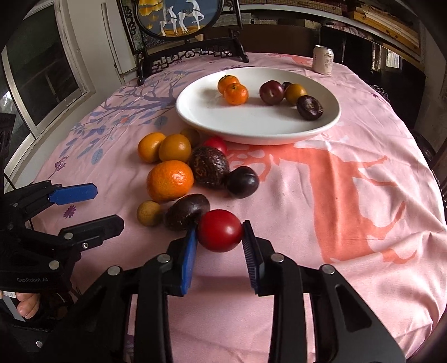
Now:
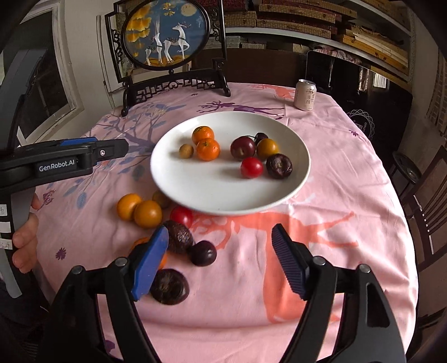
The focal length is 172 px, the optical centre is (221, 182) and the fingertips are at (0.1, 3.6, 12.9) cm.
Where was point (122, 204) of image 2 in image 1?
[144, 143]
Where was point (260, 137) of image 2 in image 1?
[287, 84]
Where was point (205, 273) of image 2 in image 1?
[246, 207]
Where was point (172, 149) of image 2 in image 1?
[197, 98]
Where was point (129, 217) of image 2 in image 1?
[152, 156]
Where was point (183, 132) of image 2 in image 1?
[207, 84]
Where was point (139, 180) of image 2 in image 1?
[163, 127]
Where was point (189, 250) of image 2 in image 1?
[226, 179]
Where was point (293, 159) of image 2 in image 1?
[322, 104]
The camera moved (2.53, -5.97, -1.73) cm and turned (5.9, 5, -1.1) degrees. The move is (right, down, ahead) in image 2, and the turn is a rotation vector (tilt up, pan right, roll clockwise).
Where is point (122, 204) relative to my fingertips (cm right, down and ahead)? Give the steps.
In image 1: (144, 143)
Lens distortion: too large to triangulate
Depth by eye ≈ 19.9 cm
Right of the camera ≈ -13.1 cm
Down from the camera ≈ 3.0 cm
Offset = (right, down, depth) - fingertips = (-13.1, 3.0, 19.9) - (0.1, 3.6, 12.9) = (-13.2, -0.6, 7.0) cm
Would the fingertips close on that exact spot? no
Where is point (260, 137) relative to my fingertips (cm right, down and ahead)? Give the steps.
In image 1: (287, 84)
Lens distortion: too large to triangulate
Depth by eye ≈ 28.5 cm
Right of the camera ≈ 6.8 cm
Down from the camera ≈ -7.7 cm
Offset = (right, down, depth) - fingertips = (6.8, -7.7, 28.5) - (0.1, 3.6, 12.9) = (6.7, -11.3, 15.6) cm
Would the fingertips close on that exact spot? no
